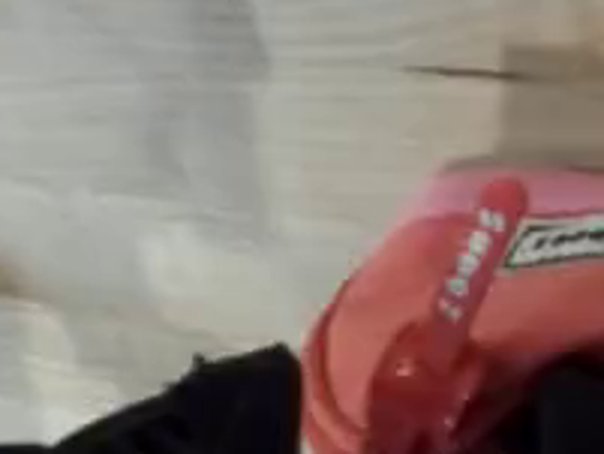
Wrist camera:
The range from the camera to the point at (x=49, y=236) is 37.7 centimeters.
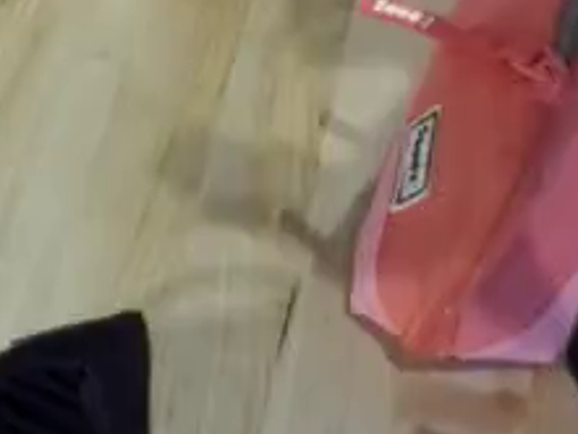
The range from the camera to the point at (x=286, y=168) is 39.8 centimeters.
